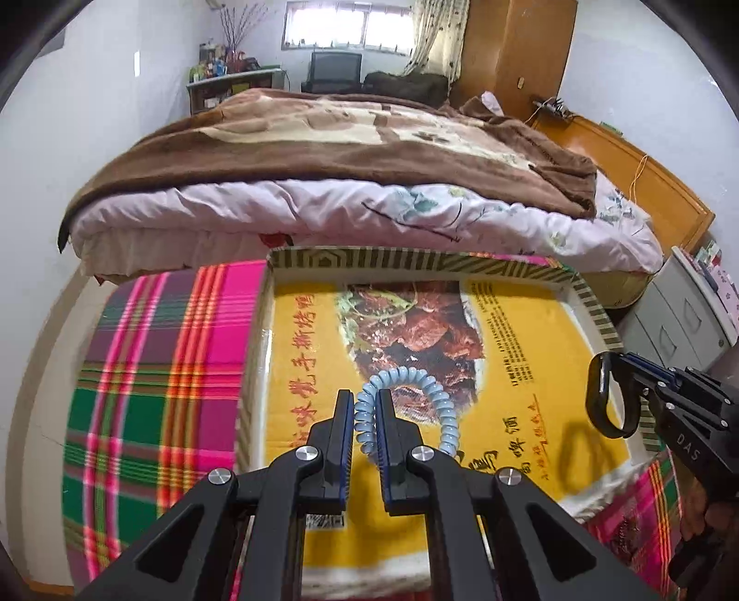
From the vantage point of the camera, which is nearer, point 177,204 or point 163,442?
point 163,442

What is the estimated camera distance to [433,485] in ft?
0.204

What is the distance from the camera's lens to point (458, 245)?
504 mm

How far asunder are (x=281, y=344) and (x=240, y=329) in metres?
0.038

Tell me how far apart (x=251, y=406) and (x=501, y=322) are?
8.34 inches

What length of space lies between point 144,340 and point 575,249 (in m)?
0.821

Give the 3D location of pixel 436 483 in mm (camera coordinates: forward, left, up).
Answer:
(62, -18, -40)

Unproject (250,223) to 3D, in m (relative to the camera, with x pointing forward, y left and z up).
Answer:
(0.446, 0.203, 0.173)

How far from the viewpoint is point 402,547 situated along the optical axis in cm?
12.2

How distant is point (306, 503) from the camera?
6.3 cm

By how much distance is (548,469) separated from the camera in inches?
6.04

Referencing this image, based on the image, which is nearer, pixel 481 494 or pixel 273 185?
pixel 481 494

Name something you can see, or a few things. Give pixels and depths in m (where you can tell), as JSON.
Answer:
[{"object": "yellow tray", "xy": [596, 304], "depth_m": 0.231}, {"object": "bed", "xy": [323, 203], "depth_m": 0.451}, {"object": "blue coil band", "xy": [415, 397]}]

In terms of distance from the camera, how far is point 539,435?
170 millimetres

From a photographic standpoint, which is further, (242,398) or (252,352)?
(252,352)

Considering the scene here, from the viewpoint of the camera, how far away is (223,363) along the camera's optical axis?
18.5cm

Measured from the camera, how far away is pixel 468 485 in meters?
0.060

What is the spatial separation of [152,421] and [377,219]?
1.439 ft
